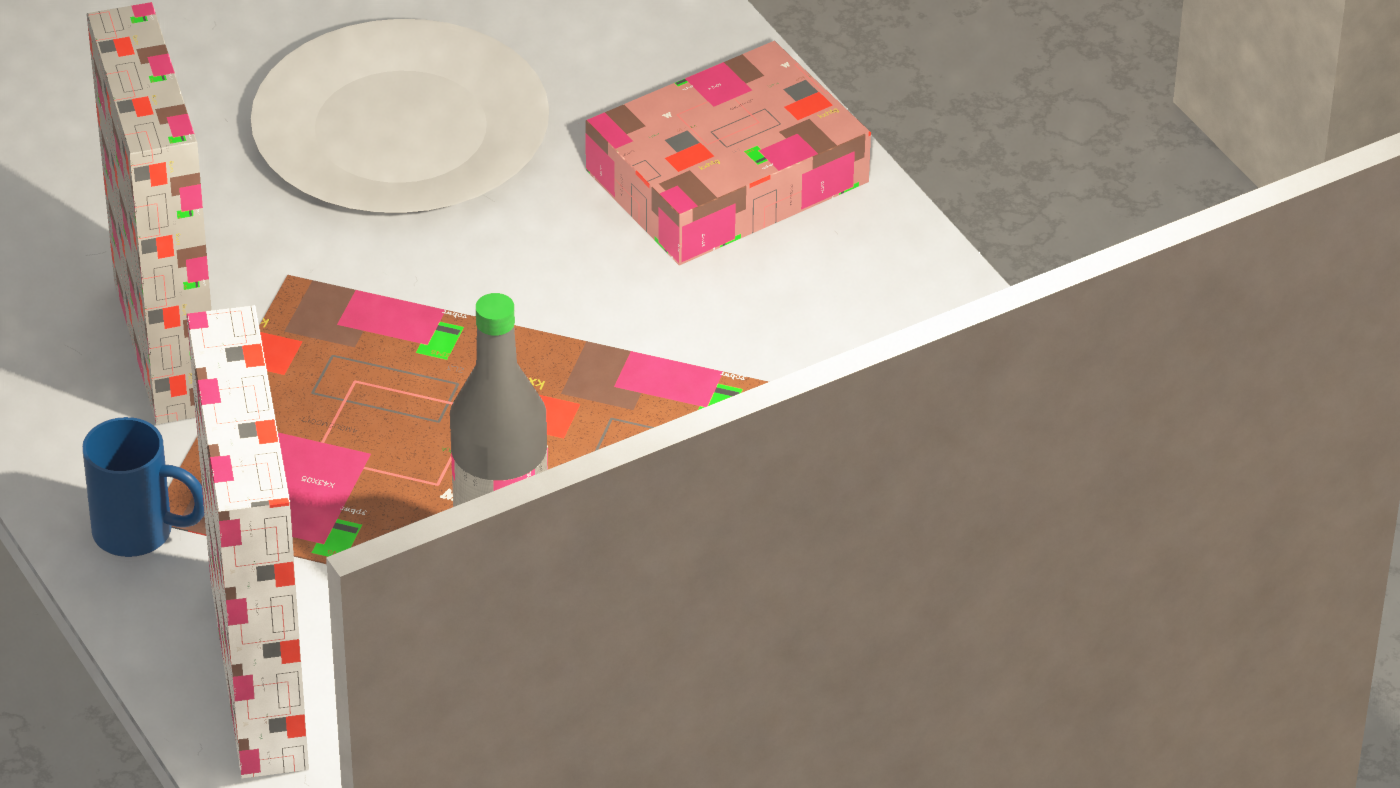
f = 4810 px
What's the range from the camera to the box @ (150, 200)? (in m) Number only.
3.85

What's the range from the camera to the plate @ (400, 115)? (in m) Number only.
4.31

What's the range from the camera to the mug @ (132, 487)? (in m) Number only.
3.86

What's the range from the camera to the spot at (342, 249)? (in m) Number only.
4.18

What's the range from the camera to the spot at (122, 745)? (in m) Number only.
4.83

What's the range from the camera to the spot at (839, 106)? (in m) Number only.
4.23

what's the gap in depth from the spot at (196, 331) to the spot at (334, 100)
(in m) Number only.
0.65

